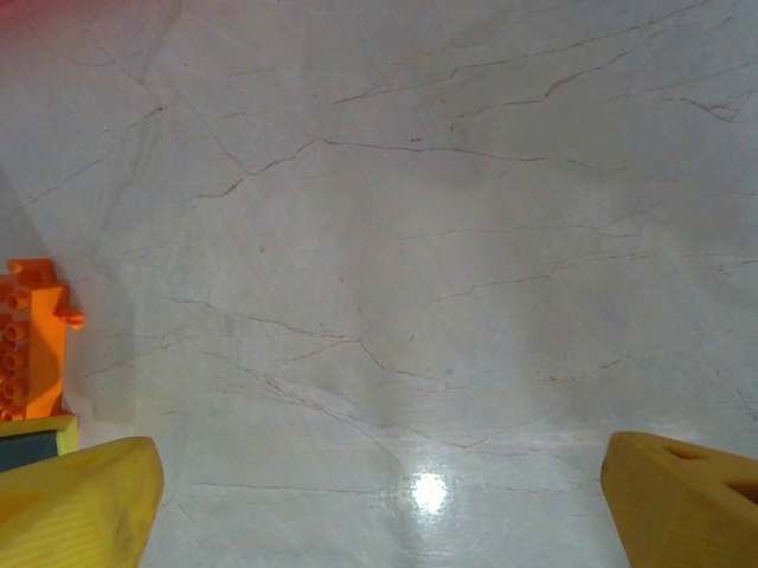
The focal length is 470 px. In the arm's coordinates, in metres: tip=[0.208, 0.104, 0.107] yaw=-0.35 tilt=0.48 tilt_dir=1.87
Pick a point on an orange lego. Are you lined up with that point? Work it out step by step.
Orange lego: pixel (36, 318)
Where the gripper would land: (454, 354)
Offset right in the image ≈ -0.217 m
Offset up in the image ≈ 0.009 m
Image right, in the arm's axes = (cos(yaw), sin(yaw)) = (cos(-0.35), sin(-0.35)) = (0.939, -0.343)
Image up, in the arm's axes = (-sin(yaw), cos(yaw)) = (0.343, 0.939)
Move = offset right * image right + offset up * image up = -0.217 * (0.939, -0.343) + 0.009 * (0.343, 0.939) = (-0.201, 0.083) m
New position = tip + move = (0.208, 0.104) + (-0.201, 0.083) = (0.007, 0.187) m
Length of the move = sqrt((-0.201)^2 + 0.083^2) = 0.217 m
Lined up (within 0.02 m)? 0.217 >= 0.02, so no
